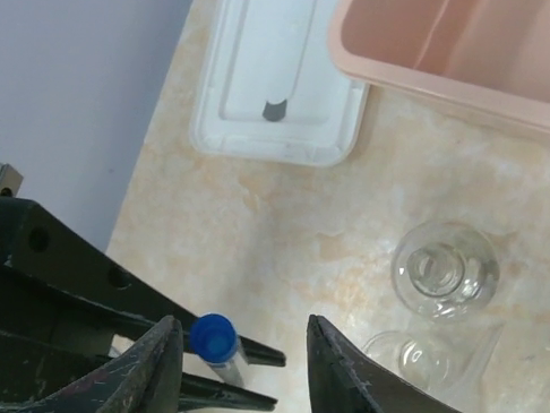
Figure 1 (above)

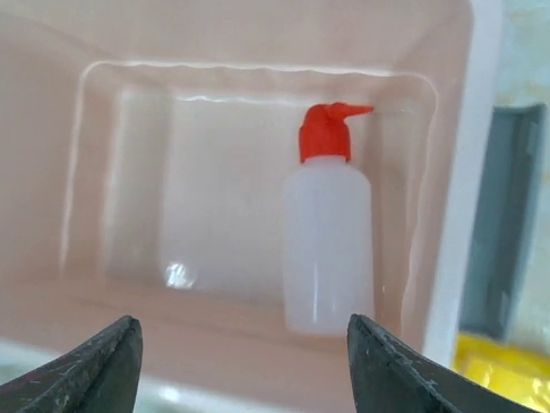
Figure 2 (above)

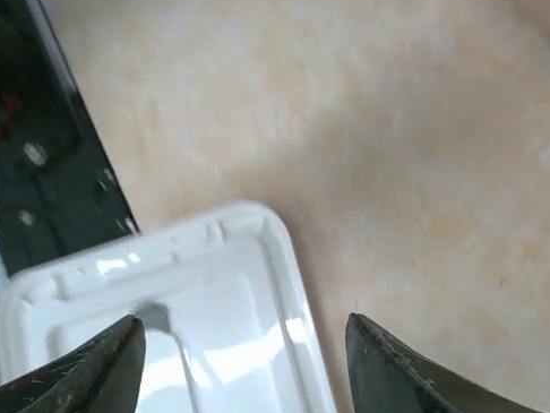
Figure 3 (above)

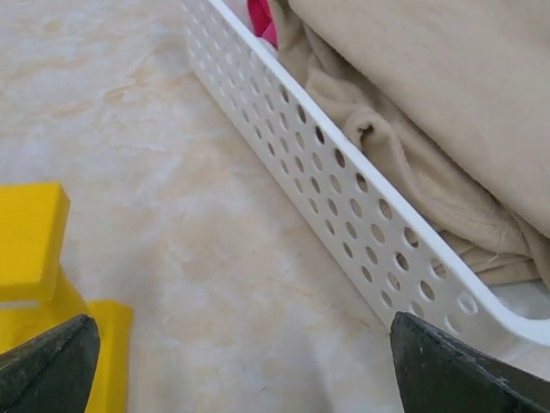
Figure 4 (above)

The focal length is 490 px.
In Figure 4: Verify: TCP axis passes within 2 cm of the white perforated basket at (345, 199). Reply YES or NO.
NO.
